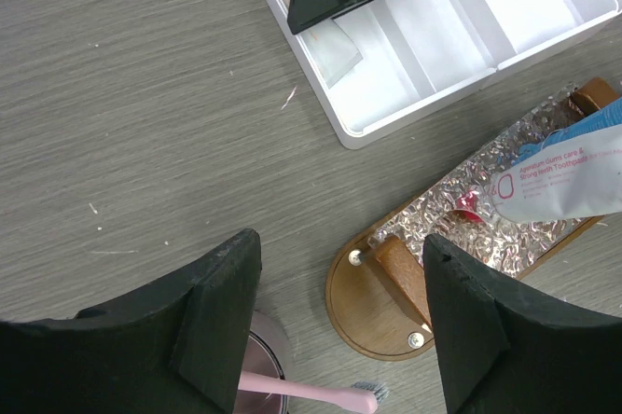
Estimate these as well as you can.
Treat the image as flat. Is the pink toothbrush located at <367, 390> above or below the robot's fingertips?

Below

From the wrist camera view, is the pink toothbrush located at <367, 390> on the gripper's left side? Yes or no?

No

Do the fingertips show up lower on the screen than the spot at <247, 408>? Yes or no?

No

